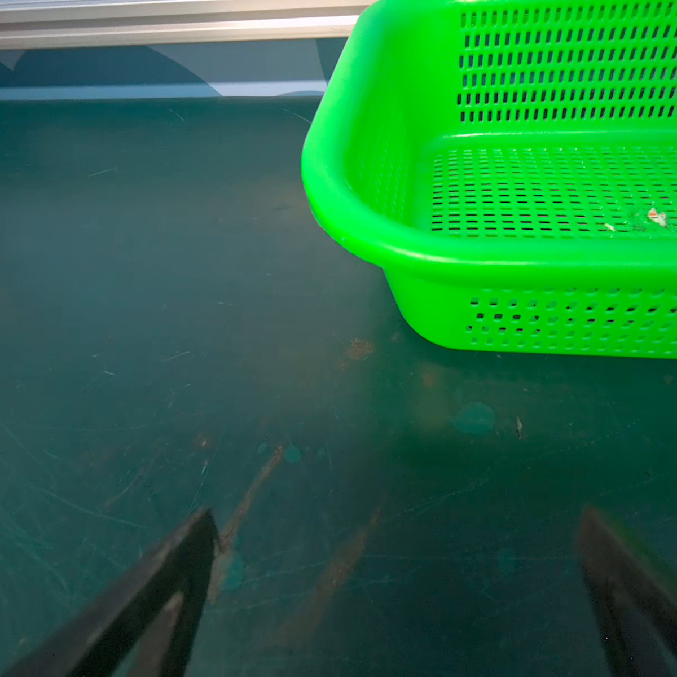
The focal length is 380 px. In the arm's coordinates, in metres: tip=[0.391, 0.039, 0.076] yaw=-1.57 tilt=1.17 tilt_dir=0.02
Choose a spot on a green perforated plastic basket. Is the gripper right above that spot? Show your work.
Green perforated plastic basket: pixel (667, 264)
Going straight down, the gripper lands at: (393, 579)
Gap right in the image ~ 0.082 m
Gap up in the image ~ 0.057 m
Image right, in the arm's axes = (cos(yaw), sin(yaw)) = (cos(-1.57), sin(-1.57)) = (0.001, -1.000)
Image up, in the arm's axes = (-sin(yaw), cos(yaw)) = (1.000, 0.001)
Move = gap right * image right + gap up * image up = 0.082 * (0.001, -1.000) + 0.057 * (1.000, 0.001) = (0.057, -0.082) m
New position = tip + move = (0.391, 0.039) + (0.057, -0.082) = (0.448, -0.043) m
Length of the move = sqrt(0.057**2 + (-0.082)**2) = 0.100 m
Lined up (within 0.02 m)? 0.100 >= 0.02, so no
